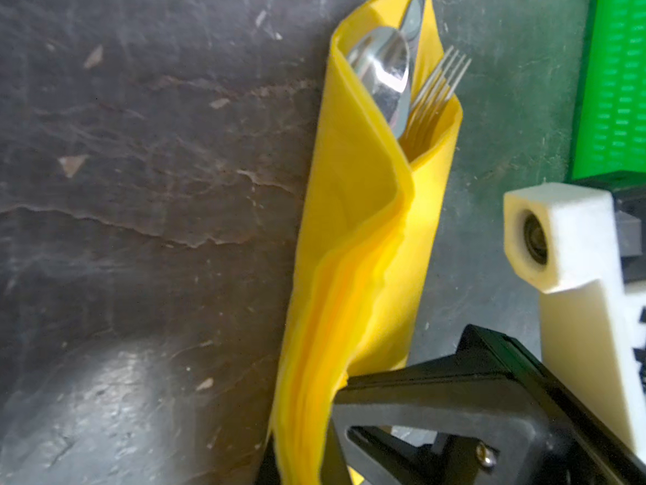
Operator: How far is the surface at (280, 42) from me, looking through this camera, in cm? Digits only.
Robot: 11.4
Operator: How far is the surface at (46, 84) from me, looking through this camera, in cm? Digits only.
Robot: 7.8
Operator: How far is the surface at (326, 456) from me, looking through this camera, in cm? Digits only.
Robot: 7.7
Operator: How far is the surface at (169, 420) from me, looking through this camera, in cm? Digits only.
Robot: 11.6
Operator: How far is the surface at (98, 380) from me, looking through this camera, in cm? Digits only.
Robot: 9.9
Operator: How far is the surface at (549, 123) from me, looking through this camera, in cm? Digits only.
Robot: 27.3
